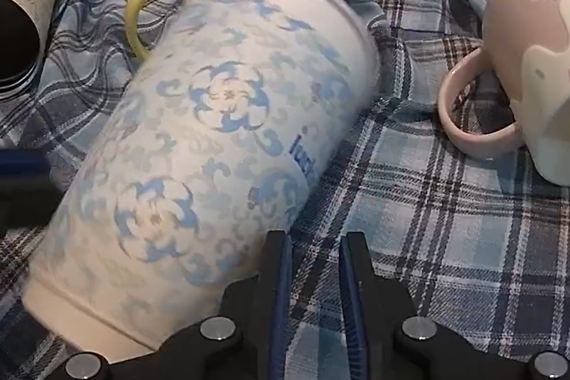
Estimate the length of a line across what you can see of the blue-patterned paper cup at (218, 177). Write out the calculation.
Physical span ≈ 6.2 cm
Endpoints: (114, 111), (290, 223)
Apparent span = √((290 - 114)² + (223 - 111)²) = 209 px
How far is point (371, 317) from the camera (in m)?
0.084
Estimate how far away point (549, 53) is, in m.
0.151
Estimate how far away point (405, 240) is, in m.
0.168
